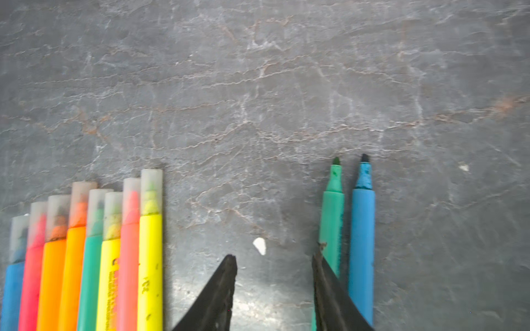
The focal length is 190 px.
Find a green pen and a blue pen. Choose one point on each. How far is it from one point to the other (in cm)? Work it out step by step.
Green pen: at (331, 218), depth ~ 13.1 cm
Blue pen: at (362, 243), depth ~ 12.4 cm
Offset across the image ~ 2.3 cm
Depth offset = 13.1 - 12.4 = 0.7 cm
Distance = sqrt(offset across the image**2 + depth offset**2) = sqrt(2.3**2 + 0.7**2) = 2.4 cm
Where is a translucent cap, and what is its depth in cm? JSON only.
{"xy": [151, 189], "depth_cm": 15.4}
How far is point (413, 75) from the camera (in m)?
0.159
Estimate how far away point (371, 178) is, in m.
0.137
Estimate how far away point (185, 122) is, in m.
0.174
